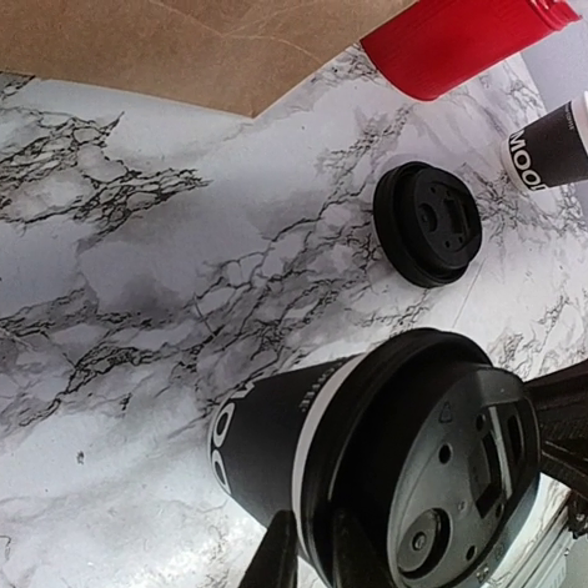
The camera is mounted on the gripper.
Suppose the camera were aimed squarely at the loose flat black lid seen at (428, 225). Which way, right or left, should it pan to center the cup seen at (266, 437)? Left.
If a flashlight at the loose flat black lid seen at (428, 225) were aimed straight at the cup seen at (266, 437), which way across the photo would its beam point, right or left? Left.
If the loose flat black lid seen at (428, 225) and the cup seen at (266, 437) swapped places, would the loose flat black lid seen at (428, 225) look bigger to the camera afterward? Yes.
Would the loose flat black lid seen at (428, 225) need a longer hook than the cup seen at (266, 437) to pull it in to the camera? Yes.
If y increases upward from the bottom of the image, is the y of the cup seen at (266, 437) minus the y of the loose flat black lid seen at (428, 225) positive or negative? Negative.
